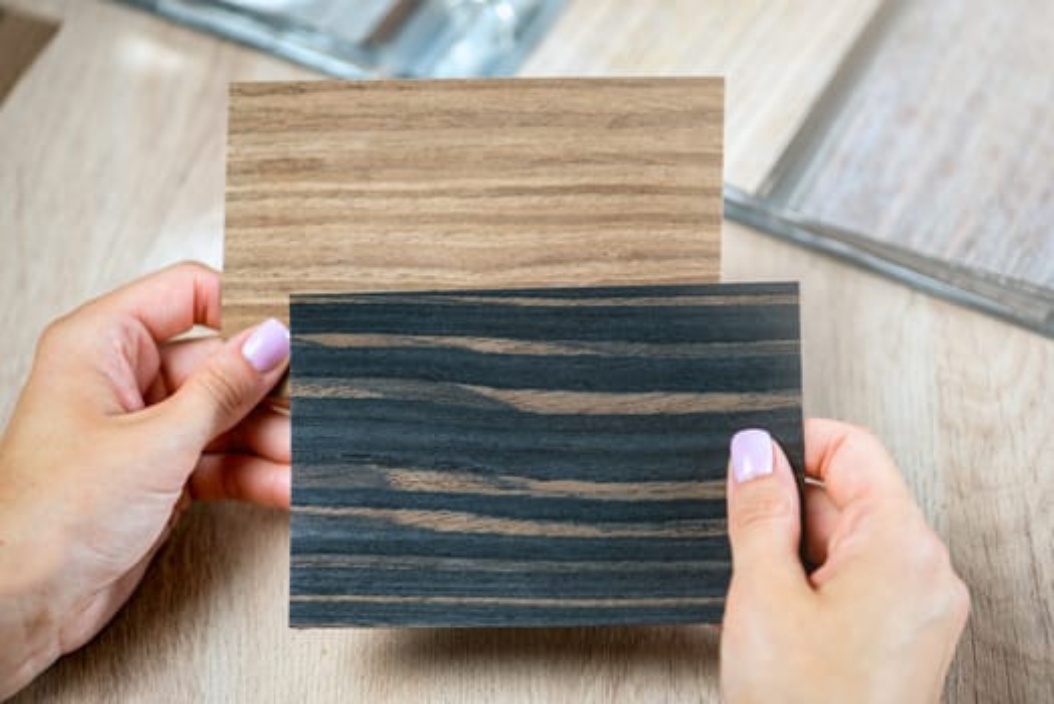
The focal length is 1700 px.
Prompt: State how much farther from the camera point (192, 35) is than point (624, 139).
Response: approx. 138 mm

Prompt: Quick one: depth of the light wood veneer sample at (469, 188)?
Response: approx. 509 mm

Prompt: I want to know how far point (672, 517) is from the camera.
Response: approx. 476 mm

Prompt: depth of point (461, 417)
Response: approx. 480 mm

Prompt: Tell me if the dark wood veneer sample at (528, 449) is beyond 400 mm from the camera. Write 1 for yes and 0 for no.
Response: 1

Prompt: distance from the dark wood veneer sample at (528, 449) to the light wood veneer sample at (469, 188)?
Response: approx. 84 mm

